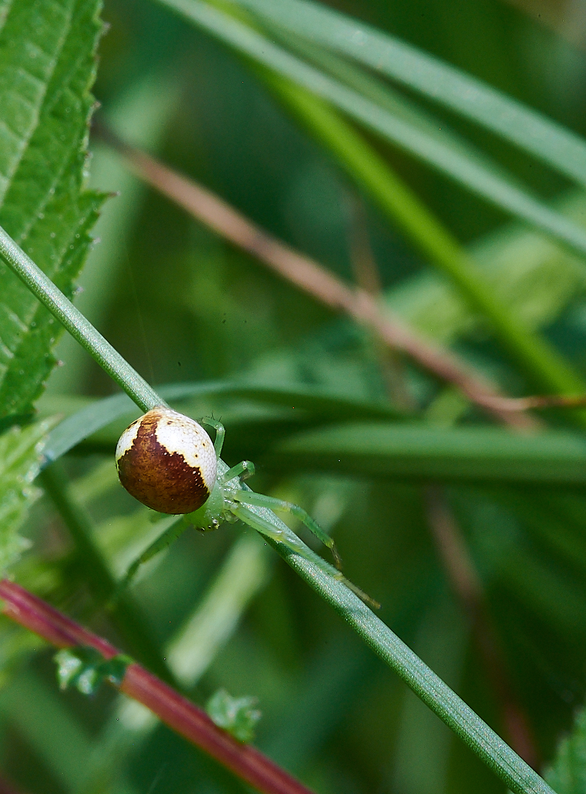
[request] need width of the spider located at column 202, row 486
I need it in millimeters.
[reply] 8
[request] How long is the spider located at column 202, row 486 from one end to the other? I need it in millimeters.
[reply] 12
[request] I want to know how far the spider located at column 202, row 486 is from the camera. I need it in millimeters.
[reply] 46
